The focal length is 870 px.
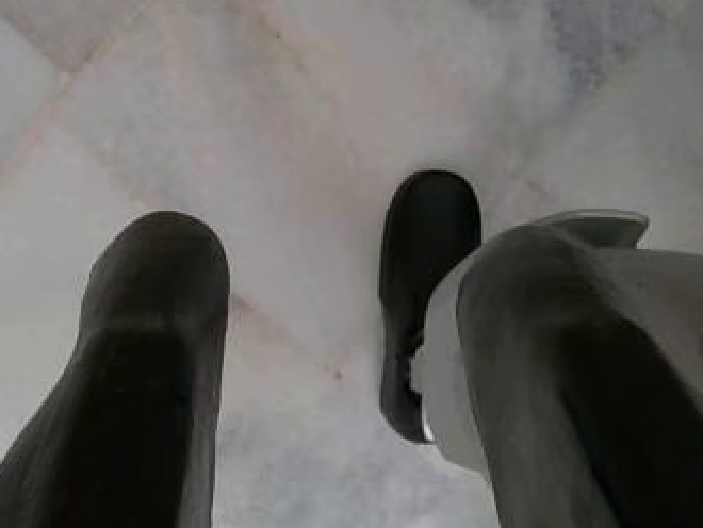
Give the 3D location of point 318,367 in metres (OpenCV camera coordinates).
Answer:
(-0.025, 0.076, 0.632)

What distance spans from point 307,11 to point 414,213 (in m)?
0.161

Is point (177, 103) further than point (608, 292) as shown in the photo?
Yes

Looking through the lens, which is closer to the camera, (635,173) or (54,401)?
(54,401)

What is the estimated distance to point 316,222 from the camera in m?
0.619

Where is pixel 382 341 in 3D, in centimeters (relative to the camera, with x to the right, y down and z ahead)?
(2.2, 5.7, 63.6)

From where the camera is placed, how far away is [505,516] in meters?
0.092

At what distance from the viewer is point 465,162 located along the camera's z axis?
0.628 metres

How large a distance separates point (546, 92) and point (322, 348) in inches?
9.67

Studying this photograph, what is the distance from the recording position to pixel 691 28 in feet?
2.078

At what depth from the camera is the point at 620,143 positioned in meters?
0.640

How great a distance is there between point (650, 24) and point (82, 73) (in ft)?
1.335

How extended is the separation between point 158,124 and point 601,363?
55.5cm

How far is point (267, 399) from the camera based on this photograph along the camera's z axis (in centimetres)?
63.0

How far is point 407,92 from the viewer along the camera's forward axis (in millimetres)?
615

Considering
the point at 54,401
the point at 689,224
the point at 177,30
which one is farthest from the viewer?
the point at 689,224

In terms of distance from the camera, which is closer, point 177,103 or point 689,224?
point 177,103

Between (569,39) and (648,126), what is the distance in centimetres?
8.7

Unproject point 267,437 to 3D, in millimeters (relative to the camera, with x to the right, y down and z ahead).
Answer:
(-63, 128, 633)

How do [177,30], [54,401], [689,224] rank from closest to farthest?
[54,401]
[177,30]
[689,224]

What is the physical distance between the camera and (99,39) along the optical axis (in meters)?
0.581

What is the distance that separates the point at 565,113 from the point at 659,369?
0.585m

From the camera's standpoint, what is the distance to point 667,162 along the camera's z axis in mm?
646
